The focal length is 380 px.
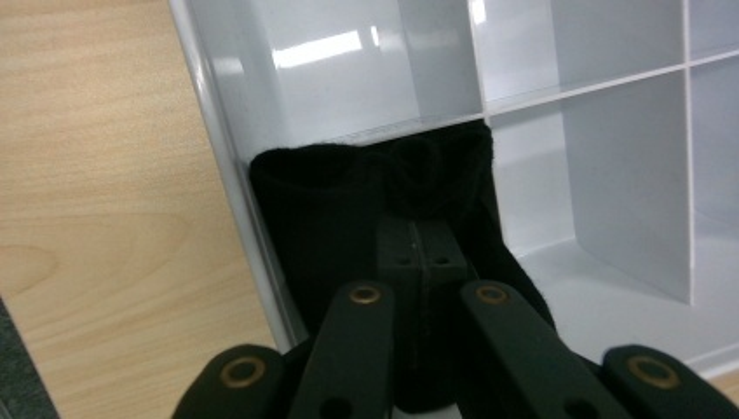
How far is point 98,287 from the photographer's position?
143 millimetres

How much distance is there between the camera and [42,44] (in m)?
0.124

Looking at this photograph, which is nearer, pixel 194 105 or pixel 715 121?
pixel 194 105

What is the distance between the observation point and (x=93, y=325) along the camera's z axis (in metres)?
0.146

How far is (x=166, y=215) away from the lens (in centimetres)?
14.2

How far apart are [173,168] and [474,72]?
0.110 metres

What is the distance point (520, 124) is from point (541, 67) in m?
0.025

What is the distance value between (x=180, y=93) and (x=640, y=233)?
0.172m

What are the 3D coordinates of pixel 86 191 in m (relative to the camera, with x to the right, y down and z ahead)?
(-0.102, -0.006, 0.135)

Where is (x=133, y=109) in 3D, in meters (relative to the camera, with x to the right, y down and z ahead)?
(-0.083, -0.035, 0.132)

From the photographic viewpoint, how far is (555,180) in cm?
16.5

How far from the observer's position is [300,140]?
143mm

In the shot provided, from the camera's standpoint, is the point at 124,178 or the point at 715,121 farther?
the point at 715,121

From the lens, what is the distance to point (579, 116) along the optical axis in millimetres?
149

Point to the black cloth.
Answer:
(323, 201)

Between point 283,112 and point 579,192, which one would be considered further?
point 579,192

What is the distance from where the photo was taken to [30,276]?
0.138 m
